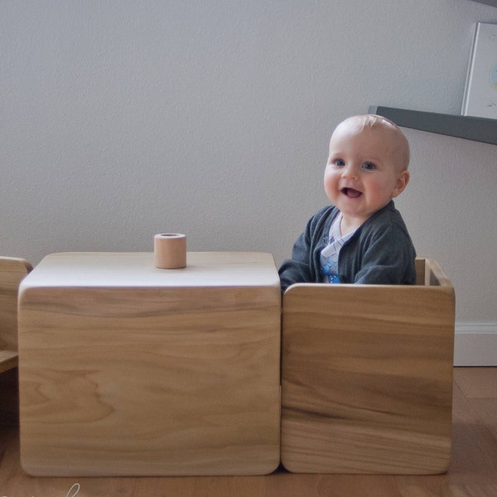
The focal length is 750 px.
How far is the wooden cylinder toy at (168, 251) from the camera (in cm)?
123.0
